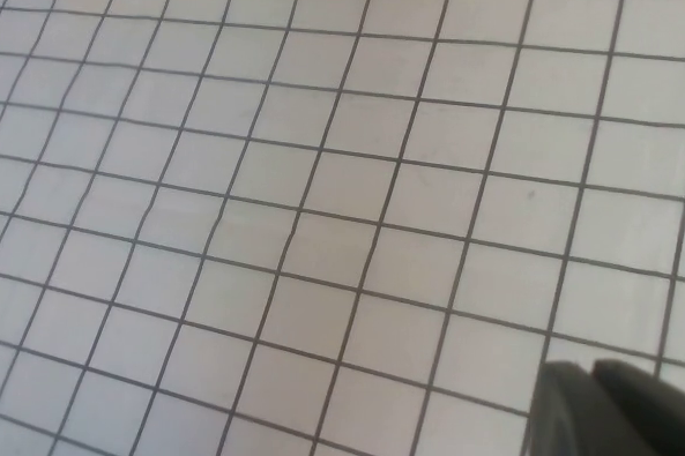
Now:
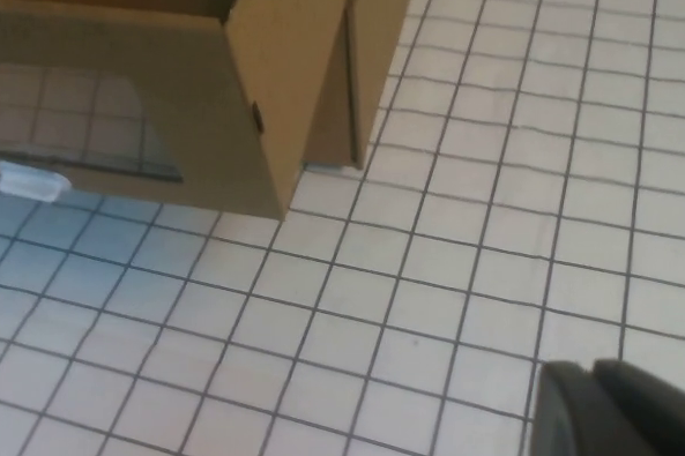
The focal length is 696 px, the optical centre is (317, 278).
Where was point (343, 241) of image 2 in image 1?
[430, 70]
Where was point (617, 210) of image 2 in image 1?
out of view
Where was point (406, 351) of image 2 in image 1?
[515, 203]
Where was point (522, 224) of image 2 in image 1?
[670, 18]
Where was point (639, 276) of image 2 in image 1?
out of view
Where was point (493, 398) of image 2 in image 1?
[632, 255]
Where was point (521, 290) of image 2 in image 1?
[669, 109]
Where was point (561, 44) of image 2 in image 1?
out of view
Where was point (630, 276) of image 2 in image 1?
out of view
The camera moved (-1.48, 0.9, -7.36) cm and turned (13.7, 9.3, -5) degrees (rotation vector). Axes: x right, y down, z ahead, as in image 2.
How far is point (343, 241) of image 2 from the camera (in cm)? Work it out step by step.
In image 1: (430, 70)
Lens distortion: small
With the camera's turn undone = (430, 70) rotated by (-13.7, -9.3, 5) degrees = (323, 249)
Shift in x = 323 - 343 = -20 px
Pixels from centre = 323 - 317 = 6 px
Depth = (focal length × move right - pixels from centre × move ahead) / shift = (696 × (-1.48) - 6 × (-7.36)) / (-20) = (-1030.08 - (-44.16)) / (-20) = -985.92 / (-20) = 49.3 cm
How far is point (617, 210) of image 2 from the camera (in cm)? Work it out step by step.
In image 1: out of view, so can't triangulate
Estimated depth ≈ 48.8 cm
